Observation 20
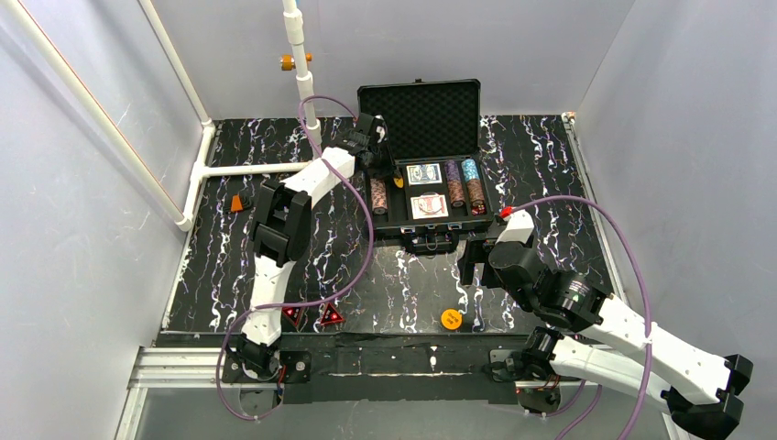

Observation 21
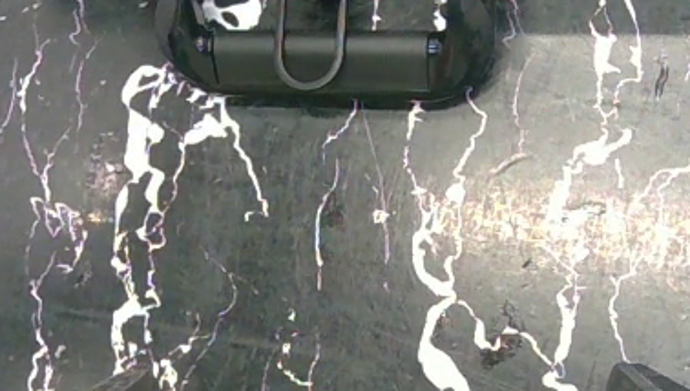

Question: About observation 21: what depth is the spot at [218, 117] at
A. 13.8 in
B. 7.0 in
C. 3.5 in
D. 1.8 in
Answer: A

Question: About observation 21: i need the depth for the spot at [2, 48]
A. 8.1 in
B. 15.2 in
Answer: B

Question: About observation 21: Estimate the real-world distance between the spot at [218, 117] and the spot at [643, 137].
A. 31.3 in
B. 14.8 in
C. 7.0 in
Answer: C

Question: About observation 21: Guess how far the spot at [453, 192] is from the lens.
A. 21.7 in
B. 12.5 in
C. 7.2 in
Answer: B

